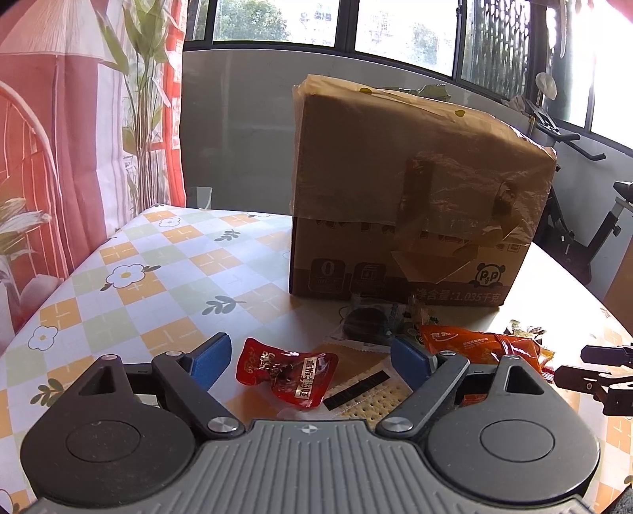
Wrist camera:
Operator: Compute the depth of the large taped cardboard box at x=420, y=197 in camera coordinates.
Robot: 26.4 cm
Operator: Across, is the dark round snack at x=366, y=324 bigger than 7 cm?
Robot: No
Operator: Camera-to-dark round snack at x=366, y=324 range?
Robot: 26.4 cm
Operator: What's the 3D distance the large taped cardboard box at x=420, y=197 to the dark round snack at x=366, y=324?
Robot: 13.1 cm
